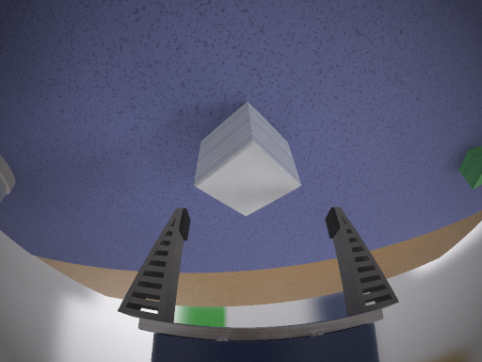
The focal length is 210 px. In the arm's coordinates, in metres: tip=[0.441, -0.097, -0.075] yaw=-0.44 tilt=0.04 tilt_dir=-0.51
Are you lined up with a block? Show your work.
Block: at (472, 167)
Where the gripper would land: (257, 190)
Gap right in the image ~ 0.312 m
Gap up in the image ~ -0.006 m (measured parallel to the ground, though from here the point appears above the landing spot)
Image right, in the arm's axes = (cos(yaw), sin(yaw)) = (cos(-0.44), sin(-0.44)) = (0.905, -0.426)
Image up, in the arm's axes = (-sin(yaw), cos(yaw)) = (0.426, 0.905)
Move = gap right * image right + gap up * image up = 0.312 * (0.905, -0.426) + (-0.006) * (0.426, 0.905) = (0.280, -0.138) m
Goal = tip + move = (0.441, -0.097) + (0.280, -0.138) = (0.721, -0.235) m
Distance to move = sqrt(0.280**2 + (-0.138)**2) = 0.312 m
Lined up (within 0.02 m)? 0.312 >= 0.02, so no
